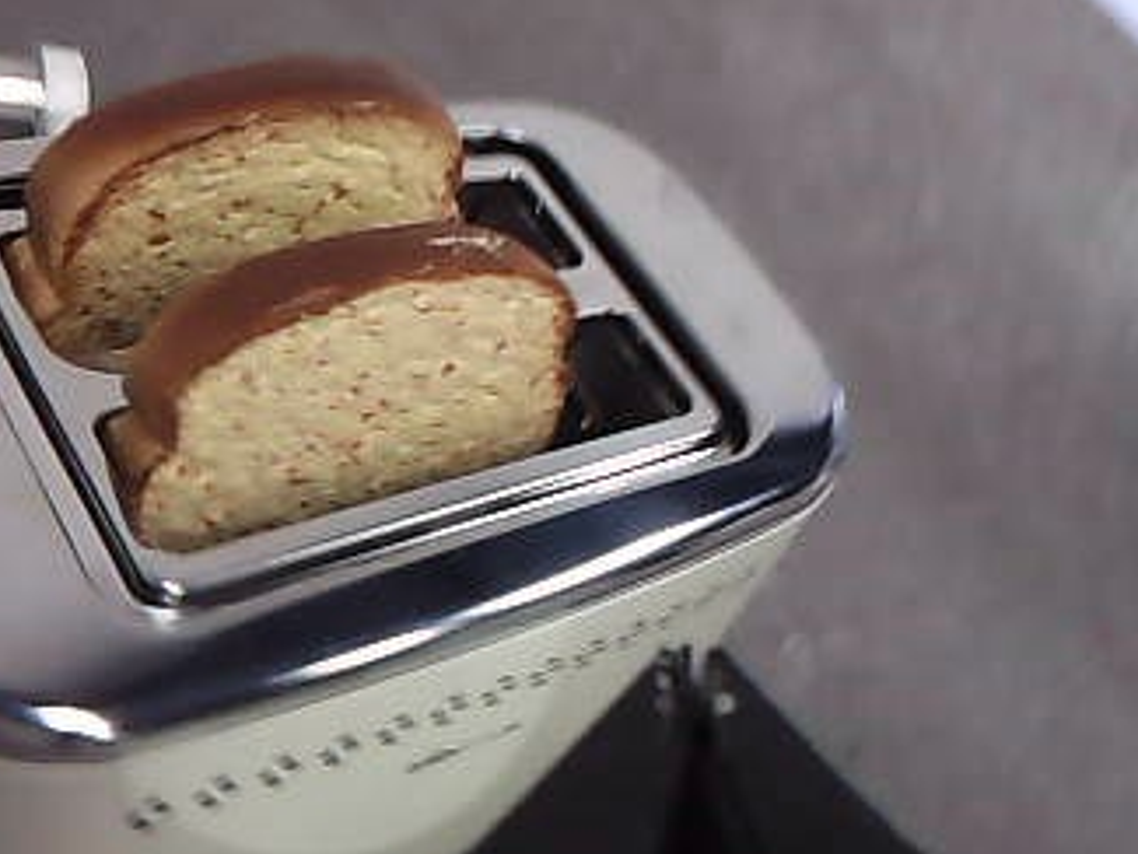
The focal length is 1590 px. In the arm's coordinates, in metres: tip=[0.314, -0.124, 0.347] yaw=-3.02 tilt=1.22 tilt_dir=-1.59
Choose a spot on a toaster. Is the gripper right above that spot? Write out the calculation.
Toaster: at (47, 764)
Spot straight below the gripper: below the image
Error right in the image ~ -0.062 m
Error up in the image ~ 0.088 m
Image right, in the arm's axes = (cos(yaw), sin(yaw)) = (cos(-3.02), sin(-3.02)) = (-0.993, -0.121)
Image up, in the arm's axes = (-sin(yaw), cos(yaw)) = (0.121, -0.993)
Move = error right * image right + error up * image up = -0.062 * (-0.993, -0.121) + 0.088 * (0.121, -0.993) = (0.072, -0.080) m
Target = tip + move = (0.314, -0.124) + (0.072, -0.080) = (0.386, -0.204) m
Distance to move = sqrt(0.072**2 + (-0.080)**2) = 0.108 m
Lined up (within 0.02 m)? 0.108 >= 0.02, so no
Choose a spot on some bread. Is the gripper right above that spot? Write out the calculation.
Bread: at (334, 372)
Spot straight below the gripper: below the image
Error right in the image ~ -0.031 m
Error up in the image ~ 0.164 m
Image right, in the arm's axes = (cos(yaw), sin(yaw)) = (cos(-3.02), sin(-3.02)) = (-0.993, -0.121)
Image up, in the arm's axes = (-sin(yaw), cos(yaw)) = (0.121, -0.993)
Move = error right * image right + error up * image up = -0.031 * (-0.993, -0.121) + 0.164 * (0.121, -0.993) = (0.051, -0.159) m
Target = tip + move = (0.314, -0.124) + (0.051, -0.159) = (0.365, -0.283) m
Distance to move = sqrt(0.051**2 + (-0.159)**2) = 0.167 m
Lined up (within 0.02 m)? 0.167 >= 0.02, so no
